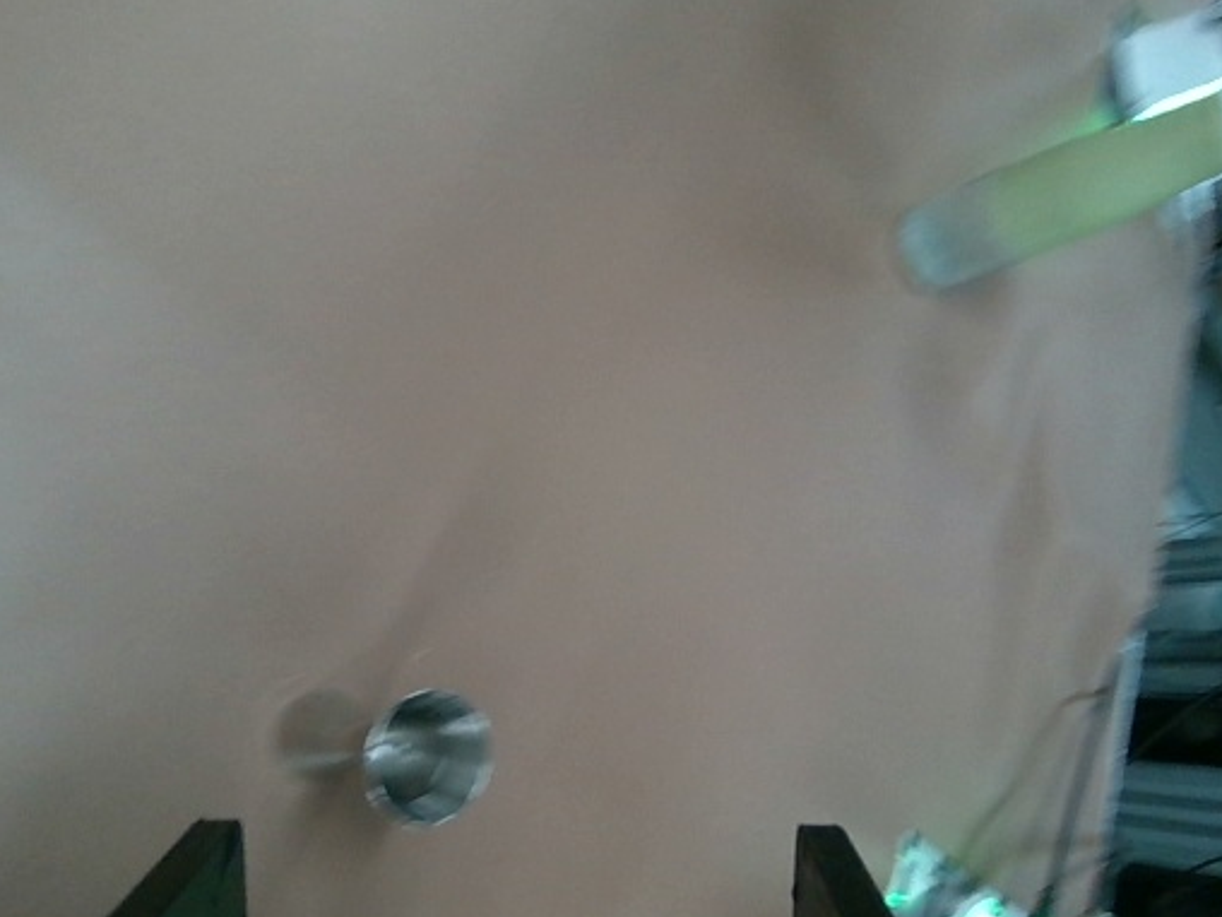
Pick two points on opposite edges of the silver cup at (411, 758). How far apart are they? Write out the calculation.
Actual span ~ 9.9 cm
Opposite edges: (282, 756), (488, 760)
Apparent span = sqrt((488 - 282)**2 + (760 - 756)**2) = 206 px
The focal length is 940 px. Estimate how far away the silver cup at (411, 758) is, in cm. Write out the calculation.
Distance = focal length * actual span / apparent span = 940 * 9.9 / 206 = 45.2 cm
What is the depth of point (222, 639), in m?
0.410
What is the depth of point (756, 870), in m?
0.571
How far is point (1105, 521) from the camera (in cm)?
88.5
